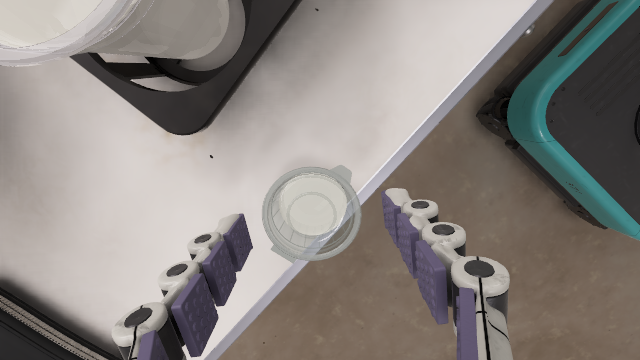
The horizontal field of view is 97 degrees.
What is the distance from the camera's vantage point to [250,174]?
7.91 inches

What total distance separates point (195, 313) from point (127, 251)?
15.6cm

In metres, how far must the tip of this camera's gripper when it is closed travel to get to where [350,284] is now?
0.946

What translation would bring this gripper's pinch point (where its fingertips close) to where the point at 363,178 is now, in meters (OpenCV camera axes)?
(0.033, -0.028, 0.054)

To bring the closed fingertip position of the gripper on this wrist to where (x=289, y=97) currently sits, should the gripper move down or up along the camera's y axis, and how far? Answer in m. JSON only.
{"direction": "up", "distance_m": 0.081}

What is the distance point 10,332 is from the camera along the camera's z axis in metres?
0.206

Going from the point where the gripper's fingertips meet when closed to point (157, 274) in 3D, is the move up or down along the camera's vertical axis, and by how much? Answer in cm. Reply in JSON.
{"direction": "down", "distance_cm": 4.6}

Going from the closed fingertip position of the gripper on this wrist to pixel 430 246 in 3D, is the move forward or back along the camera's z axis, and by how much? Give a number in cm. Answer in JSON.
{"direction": "back", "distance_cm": 4.3}

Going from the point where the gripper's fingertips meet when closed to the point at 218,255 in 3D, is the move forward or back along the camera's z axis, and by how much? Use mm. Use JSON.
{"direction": "back", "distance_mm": 24}

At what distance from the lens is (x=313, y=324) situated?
3.493 ft

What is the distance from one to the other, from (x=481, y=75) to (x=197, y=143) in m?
0.192

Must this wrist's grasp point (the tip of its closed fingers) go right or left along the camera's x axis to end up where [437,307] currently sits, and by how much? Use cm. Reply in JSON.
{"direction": "right", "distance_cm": 4.1}

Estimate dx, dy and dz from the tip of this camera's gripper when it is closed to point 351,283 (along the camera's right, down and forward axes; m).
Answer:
(0.115, 0.341, 0.872)

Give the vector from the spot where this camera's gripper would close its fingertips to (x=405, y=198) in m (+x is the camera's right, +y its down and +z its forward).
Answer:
(0.045, -0.018, -0.006)

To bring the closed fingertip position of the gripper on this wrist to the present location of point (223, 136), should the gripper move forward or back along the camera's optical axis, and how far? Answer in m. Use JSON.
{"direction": "forward", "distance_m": 0.047}

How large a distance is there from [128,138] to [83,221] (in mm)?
75

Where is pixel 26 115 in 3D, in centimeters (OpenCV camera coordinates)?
(-19.7, -4.3, 19.2)

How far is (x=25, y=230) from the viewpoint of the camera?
21.3cm

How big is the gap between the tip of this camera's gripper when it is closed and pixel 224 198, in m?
0.089

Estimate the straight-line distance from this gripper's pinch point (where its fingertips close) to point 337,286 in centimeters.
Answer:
94.7
